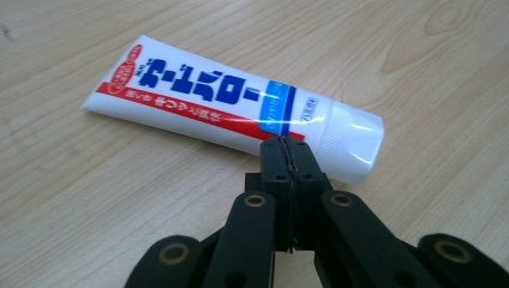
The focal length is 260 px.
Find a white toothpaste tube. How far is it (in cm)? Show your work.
Location: (167, 89)
Edge pixels: (110, 71), (379, 147)
Apparent span = sqrt((379 - 110)^2 + (147 - 71)^2) = 280 px
Actual span ≈ 14.6 cm
Depth = focal length * actual span / apparent span = 260 * 14.6 / 280 = 13.6 cm
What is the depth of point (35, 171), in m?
0.135
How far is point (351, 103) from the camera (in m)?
0.166
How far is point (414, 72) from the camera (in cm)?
18.0
